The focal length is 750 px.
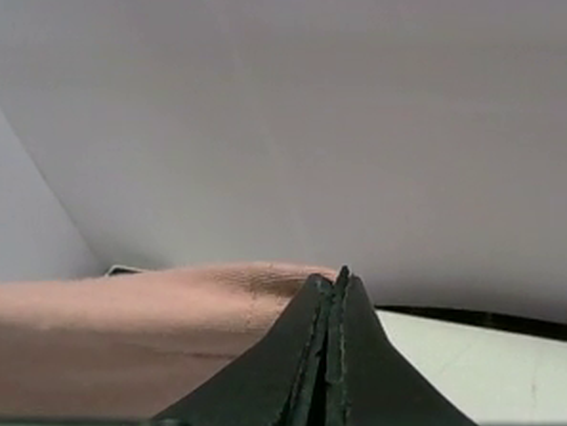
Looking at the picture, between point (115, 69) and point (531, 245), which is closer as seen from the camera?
point (531, 245)

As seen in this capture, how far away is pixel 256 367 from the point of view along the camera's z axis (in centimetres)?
9.6

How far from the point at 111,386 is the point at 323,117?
0.61m

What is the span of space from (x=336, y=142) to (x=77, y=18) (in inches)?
12.50

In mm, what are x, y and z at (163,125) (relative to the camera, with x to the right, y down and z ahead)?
(-139, -103, 901)

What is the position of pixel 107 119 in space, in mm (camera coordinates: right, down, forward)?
(-211, -114, 937)

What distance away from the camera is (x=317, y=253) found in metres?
0.94

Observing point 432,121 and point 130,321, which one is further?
point 432,121

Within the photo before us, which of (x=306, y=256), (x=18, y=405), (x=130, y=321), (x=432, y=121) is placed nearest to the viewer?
(x=130, y=321)

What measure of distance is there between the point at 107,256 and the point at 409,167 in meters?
0.56

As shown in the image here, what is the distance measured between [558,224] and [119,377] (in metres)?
0.61

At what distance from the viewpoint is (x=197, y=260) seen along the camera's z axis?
1059mm

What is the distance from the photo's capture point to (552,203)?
699mm

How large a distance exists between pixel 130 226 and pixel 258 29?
43.2 centimetres

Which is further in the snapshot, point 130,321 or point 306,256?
point 306,256

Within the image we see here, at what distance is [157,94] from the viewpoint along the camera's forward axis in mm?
870

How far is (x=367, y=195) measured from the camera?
821 mm

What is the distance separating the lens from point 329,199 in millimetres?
858

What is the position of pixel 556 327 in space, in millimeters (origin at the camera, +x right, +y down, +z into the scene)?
(309, 130, 818)

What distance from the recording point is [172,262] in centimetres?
109.1

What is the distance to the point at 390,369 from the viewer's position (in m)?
0.09

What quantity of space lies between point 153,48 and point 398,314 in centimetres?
41.5

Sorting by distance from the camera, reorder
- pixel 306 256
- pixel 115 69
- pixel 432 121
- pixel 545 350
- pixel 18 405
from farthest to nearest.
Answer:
pixel 306 256 > pixel 115 69 > pixel 545 350 > pixel 432 121 > pixel 18 405
